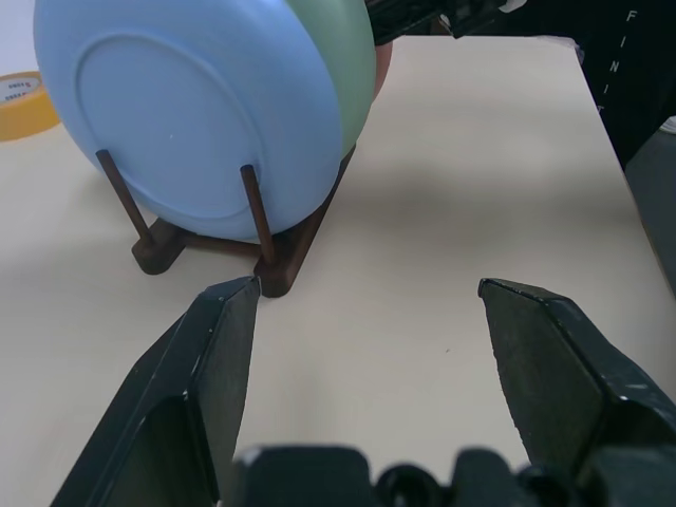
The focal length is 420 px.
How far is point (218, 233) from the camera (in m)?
0.275
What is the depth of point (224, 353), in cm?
7.2
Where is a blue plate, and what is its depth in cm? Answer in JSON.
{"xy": [200, 105], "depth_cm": 20.0}
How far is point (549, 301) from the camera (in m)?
0.076
